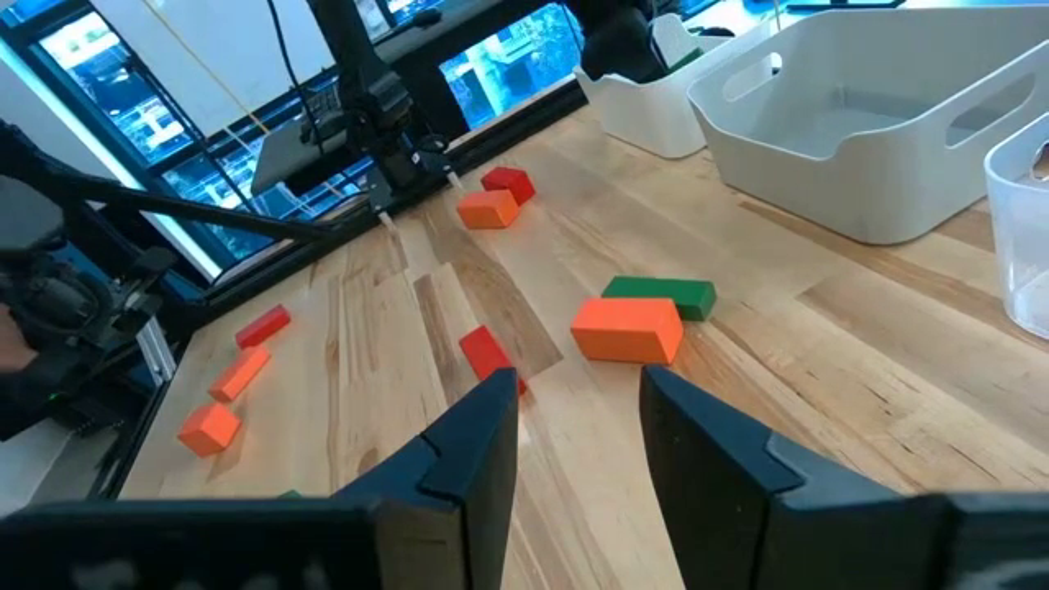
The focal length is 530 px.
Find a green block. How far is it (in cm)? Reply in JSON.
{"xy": [694, 295], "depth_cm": 33.6}
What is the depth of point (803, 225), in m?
0.37
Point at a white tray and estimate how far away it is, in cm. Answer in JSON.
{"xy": [854, 141], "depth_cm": 27.7}
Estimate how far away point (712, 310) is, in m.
0.34
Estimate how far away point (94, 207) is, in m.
0.65
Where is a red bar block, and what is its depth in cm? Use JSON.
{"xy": [508, 179], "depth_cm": 58.9}
